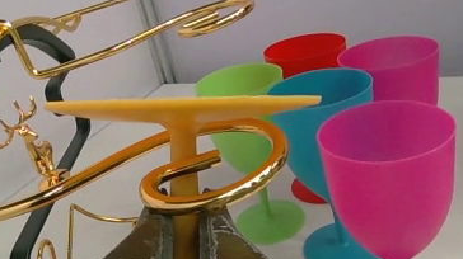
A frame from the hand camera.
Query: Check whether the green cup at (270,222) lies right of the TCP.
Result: yes
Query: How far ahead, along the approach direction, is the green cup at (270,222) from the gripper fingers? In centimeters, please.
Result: approximately 19.1 centimeters
